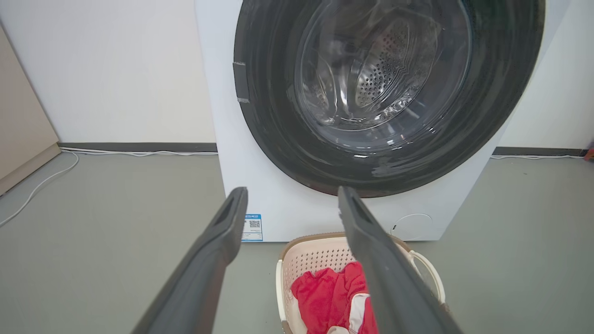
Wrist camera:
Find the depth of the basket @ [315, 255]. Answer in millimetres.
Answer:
About 564 millimetres.
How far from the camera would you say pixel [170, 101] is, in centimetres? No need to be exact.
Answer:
Estimated at 101 centimetres.
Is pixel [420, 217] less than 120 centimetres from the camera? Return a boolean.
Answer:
True
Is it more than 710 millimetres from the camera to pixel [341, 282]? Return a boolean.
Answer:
False
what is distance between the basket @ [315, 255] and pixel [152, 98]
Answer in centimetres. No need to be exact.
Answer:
Straight line: 98 centimetres.
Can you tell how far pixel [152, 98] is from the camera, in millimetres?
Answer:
Around 1003 millimetres.
